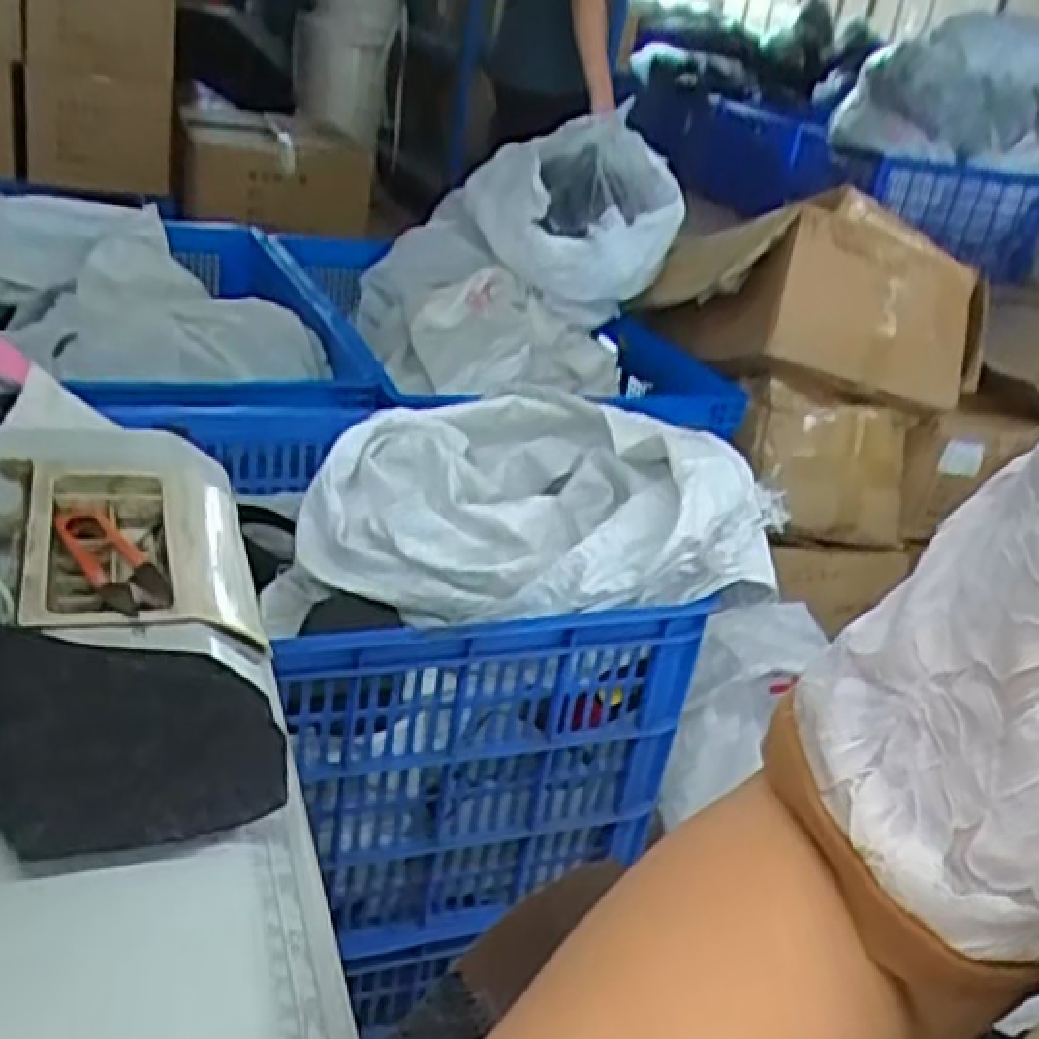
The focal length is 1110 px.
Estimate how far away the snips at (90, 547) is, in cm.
52.0
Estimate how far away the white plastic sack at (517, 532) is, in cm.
92.4
